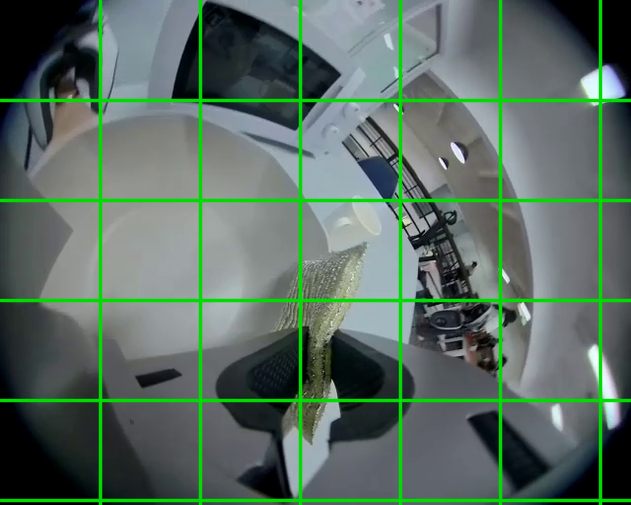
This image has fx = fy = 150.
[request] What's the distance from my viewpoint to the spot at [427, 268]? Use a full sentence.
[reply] The spot at [427, 268] appears at a camera distance of 159.7 cm.
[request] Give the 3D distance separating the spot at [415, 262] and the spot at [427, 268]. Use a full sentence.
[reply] The spot at [415, 262] and the spot at [427, 268] are 130.3 cm apart.
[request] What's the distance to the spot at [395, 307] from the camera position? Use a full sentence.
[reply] Looking through the camera, the spot at [395, 307] is about 36.9 cm away.
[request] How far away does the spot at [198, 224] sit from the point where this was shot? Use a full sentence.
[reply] The scene depth at the spot at [198, 224] is 15.2 cm.
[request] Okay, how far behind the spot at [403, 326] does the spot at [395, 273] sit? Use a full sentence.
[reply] Relative to the spot at [403, 326], the spot at [395, 273] is further back by 8.7 cm.
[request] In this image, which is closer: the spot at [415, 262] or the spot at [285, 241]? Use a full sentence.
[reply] Looking at the spot at [415, 262] and the spot at [285, 241], the camera sits closer to the spot at [285, 241].
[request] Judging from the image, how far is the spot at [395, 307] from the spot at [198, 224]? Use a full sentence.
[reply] A straight line from the spot at [395, 307] to the spot at [198, 224] would be 45.5 cm long.
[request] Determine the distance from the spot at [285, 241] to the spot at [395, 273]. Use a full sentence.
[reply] The spot at [395, 273] lies at a distance from the spot at [285, 241] of about 40.2 cm.
